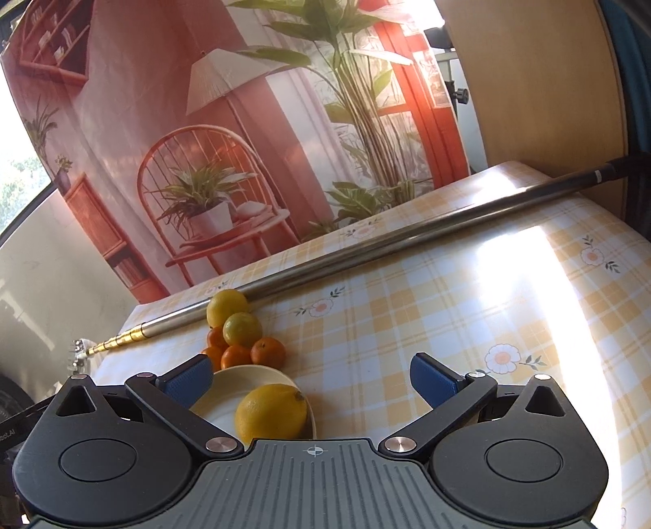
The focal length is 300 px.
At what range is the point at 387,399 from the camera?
0.770 ft

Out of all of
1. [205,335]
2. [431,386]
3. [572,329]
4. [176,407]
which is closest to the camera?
[176,407]

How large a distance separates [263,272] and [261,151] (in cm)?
37.6

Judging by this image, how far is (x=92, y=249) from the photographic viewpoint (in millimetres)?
1085

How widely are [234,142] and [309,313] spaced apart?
1.791ft

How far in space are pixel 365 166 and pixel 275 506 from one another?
2.488 feet

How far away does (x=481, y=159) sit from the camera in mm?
671

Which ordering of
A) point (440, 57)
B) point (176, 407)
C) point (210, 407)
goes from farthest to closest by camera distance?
point (440, 57) → point (210, 407) → point (176, 407)

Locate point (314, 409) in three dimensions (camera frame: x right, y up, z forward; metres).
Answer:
(0.002, -0.113, 0.260)

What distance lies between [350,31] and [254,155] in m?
0.394

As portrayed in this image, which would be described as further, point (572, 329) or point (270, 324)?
point (270, 324)

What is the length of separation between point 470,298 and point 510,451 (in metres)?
0.256

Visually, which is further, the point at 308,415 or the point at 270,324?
the point at 270,324

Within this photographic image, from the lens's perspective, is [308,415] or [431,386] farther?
[308,415]

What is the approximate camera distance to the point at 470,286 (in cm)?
28.3

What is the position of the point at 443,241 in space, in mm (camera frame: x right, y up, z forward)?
(166, 55, 357)

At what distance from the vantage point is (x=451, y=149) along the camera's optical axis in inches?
25.05

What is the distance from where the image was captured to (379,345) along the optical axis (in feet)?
0.931

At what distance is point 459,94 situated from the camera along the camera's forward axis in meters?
0.711

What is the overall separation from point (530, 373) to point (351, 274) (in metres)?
0.252

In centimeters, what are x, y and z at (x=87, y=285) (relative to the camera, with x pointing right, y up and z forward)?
(-103.1, -0.6, 111.7)

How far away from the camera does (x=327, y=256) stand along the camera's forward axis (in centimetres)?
39.9

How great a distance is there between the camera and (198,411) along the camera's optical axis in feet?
0.977
